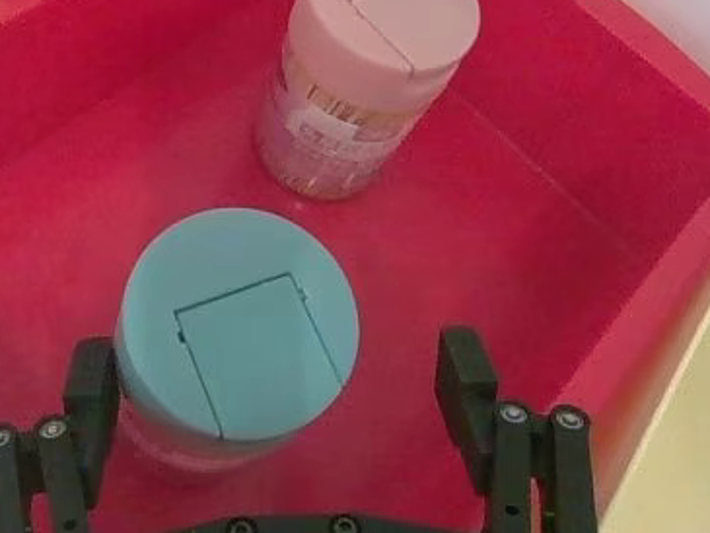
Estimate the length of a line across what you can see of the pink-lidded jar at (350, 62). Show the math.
Real span ≈ 4.3 cm
Edges: (288, 31), (431, 102)
Apparent span = √((431 − 288)² + (102 − 31)²) = 160 px
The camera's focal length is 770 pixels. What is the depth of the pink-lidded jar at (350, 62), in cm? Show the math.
Depth = focal length × real span ÷ apparent span = 770 × 4.3 ÷ 160 = 20.7 cm
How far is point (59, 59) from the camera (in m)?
0.23
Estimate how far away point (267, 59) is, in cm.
28.4
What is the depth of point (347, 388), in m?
0.24
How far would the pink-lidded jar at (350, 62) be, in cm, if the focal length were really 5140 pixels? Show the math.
Depth = focal length × real span ÷ apparent span = 5140 × 4.3 ÷ 160 = 138.1 cm
